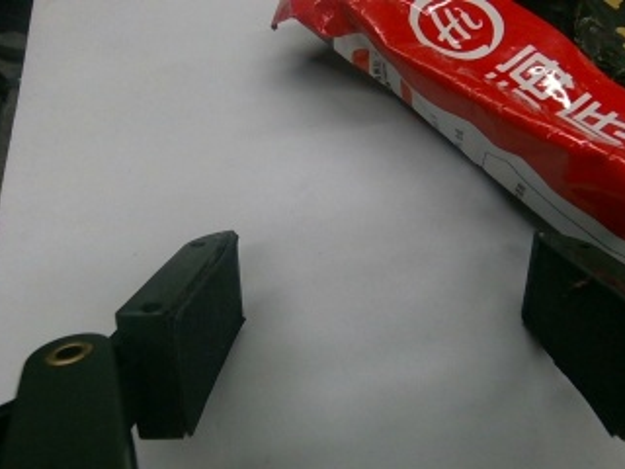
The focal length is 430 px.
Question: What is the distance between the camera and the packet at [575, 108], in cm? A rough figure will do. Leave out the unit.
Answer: 10

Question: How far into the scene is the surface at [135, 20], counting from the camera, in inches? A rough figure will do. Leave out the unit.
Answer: 7

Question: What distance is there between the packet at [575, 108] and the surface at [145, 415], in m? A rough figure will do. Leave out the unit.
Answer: 0.12

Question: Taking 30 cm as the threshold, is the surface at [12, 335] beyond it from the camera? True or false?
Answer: False

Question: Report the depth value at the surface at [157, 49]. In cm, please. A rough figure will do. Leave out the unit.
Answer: 17

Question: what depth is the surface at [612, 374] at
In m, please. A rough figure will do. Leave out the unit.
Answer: 0.06

